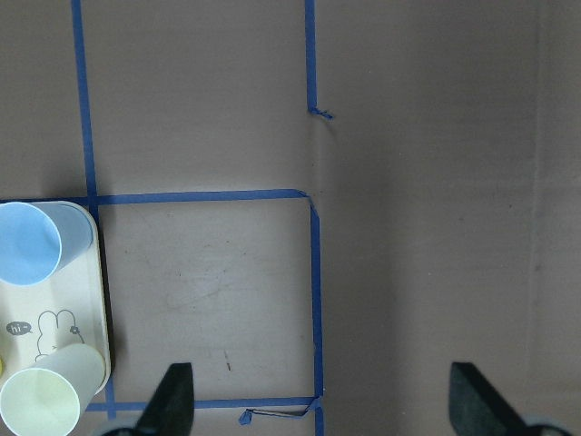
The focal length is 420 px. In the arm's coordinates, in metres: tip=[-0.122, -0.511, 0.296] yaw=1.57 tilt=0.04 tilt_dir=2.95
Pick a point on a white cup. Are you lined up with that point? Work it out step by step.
White cup: pixel (45, 397)
Where the gripper would land: (304, 251)
Error right in the picture: about -0.279 m
Error up in the picture: about -0.146 m
Picture right, in the arm's axes = (cos(yaw), sin(yaw)) = (cos(1.57), sin(1.57)) = (0.001, 1.000)
Picture up, in the arm's axes = (-sin(yaw), cos(yaw)) = (-1.000, 0.001)
Move = error right * picture right + error up * picture up = -0.279 * (0.001, 1.000) + (-0.146) * (-1.000, 0.001) = (0.146, -0.279) m
New position = tip + move = (-0.122, -0.511) + (0.146, -0.279) = (0.024, -0.790) m
Length of the move = sqrt(0.146^2 + (-0.279)^2) = 0.315 m
Lined up (within 0.02 m)? 0.315 >= 0.02, so no
